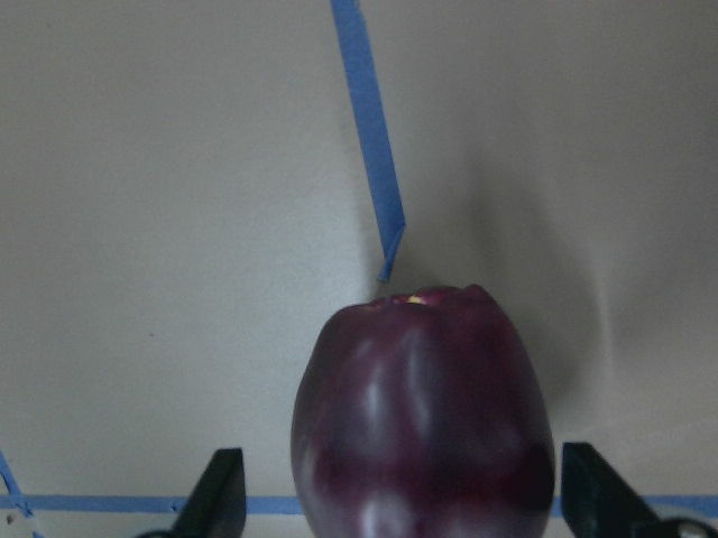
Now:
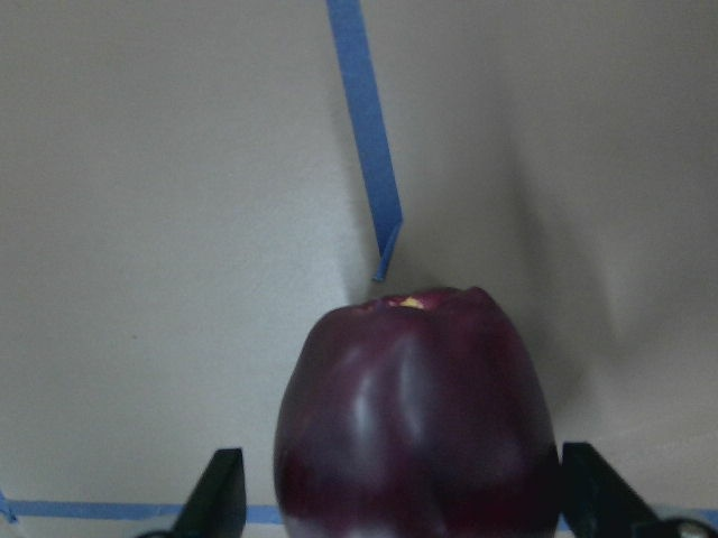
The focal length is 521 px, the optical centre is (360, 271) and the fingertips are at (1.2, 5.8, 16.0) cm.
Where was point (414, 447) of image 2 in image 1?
[423, 432]
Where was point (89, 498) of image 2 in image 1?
[104, 492]
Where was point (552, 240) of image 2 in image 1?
[545, 241]
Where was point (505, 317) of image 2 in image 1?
[502, 312]
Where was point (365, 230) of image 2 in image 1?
[370, 234]
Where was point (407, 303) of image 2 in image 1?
[412, 300]
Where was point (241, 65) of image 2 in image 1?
[255, 81]
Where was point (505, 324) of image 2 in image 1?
[503, 318]
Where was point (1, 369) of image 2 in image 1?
[20, 367]
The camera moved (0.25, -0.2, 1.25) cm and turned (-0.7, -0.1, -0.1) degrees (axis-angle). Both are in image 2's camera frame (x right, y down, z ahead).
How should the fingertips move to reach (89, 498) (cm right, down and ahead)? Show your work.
Same point in image 1: (104, 492)
Lens distortion: small
With the camera's turn undone = (104, 492) rotated by (0.7, 0.1, 0.1) degrees = (106, 484)
Shift in x = 106 - 89 = 17 px
Pixels from centre = 106 - 360 = -254 px
Depth = (focal length · move right - pixels from centre · move ahead) / shift = (521 · 0.25 - (-254) · 1.25) / 17 = (130.25 - (-317.5)) / 17 = 447.75 / 17 = 26.3 cm
Right of the camera = (x - centre x) · depth / focal length = (89 - 360) · 26.3 / 521 = -13.7 cm
Down from the camera = (y - centre y) · depth / focal length = (498 - 271) · 26.3 / 521 = 11.5 cm
Offset = (right, down, depth) - fingertips = (-13.7, 11.5, 26.3) - (1.2, 5.8, 16.0) = (-14.9, 5.7, 10.3) cm
Between the fingers? no
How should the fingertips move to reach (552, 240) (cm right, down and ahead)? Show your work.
Same point in image 1: (545, 241)
Lens distortion: small
With the camera's turn undone = (545, 241) rotated by (0.7, 0.1, 0.1) degrees = (546, 235)
Shift in x = 546 - 552 = -6 px, too small to triangulate
Depth ≈ 15.5 cm
Right of the camera = (x - centre x) · depth / focal length = (552 - 360) · 15.5 / 521 = 5.7 cm
Down from the camera = (y - centre y) · depth / focal length = (240 - 271) · 15.5 / 521 = -0.9 cm
Offset = (right, down, depth) - fingertips = (5.7, -0.9, 15.5) - (1.2, 5.8, 16.0) = (4.5, -6.7, -0.5) cm
Between the fingers? no
